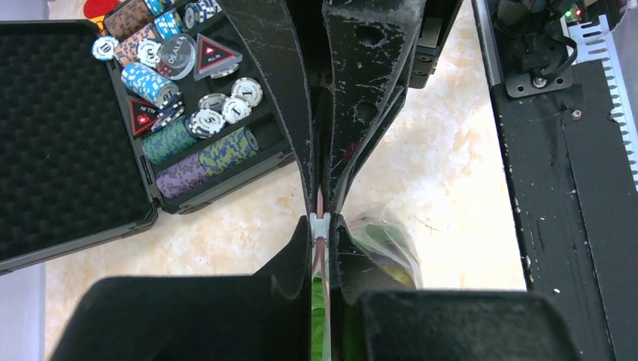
Is it the case that point (411, 241) lies farther from the camera than point (296, 122)? Yes or no?
yes

Is it the case that point (598, 318) lies farther from the camera than point (132, 283)? Yes or no?
yes

Is it the case that point (432, 218) lies farther from the camera than point (262, 47)? Yes or no?
yes

What's the camera's distance to point (285, 273) in inches?
3.3 inches

Measure how far point (598, 318) and point (411, 241) are from each other. Use inches.
8.0 inches

In three-dimensional space, how far apart are point (132, 283) and point (296, 122) in inches?
3.7 inches

Please determine how far apart point (262, 47) and point (432, 218) are. Use inches.
13.5 inches

